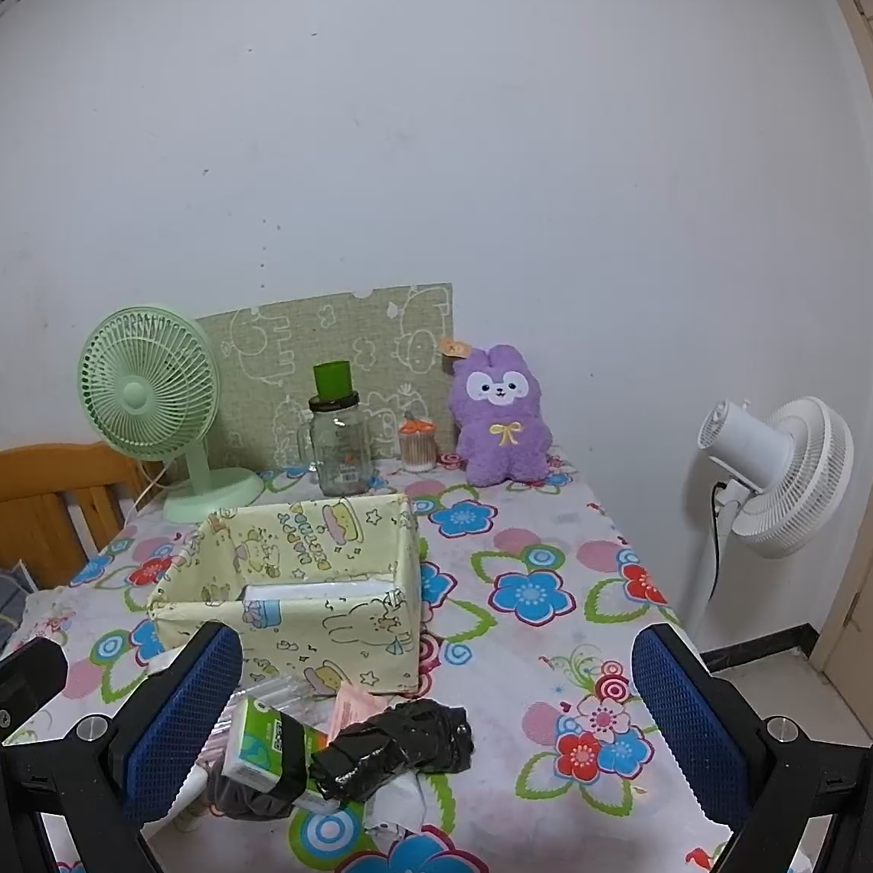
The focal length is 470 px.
With a barrier placed midway between the white floor fan and the purple plush, which side of it in the image, left or right, would the arm reach to grab the white floor fan?

right

Going sideways from the right border of the picture to the white floor fan, would the path cross the purple plush's horizontal position?

no

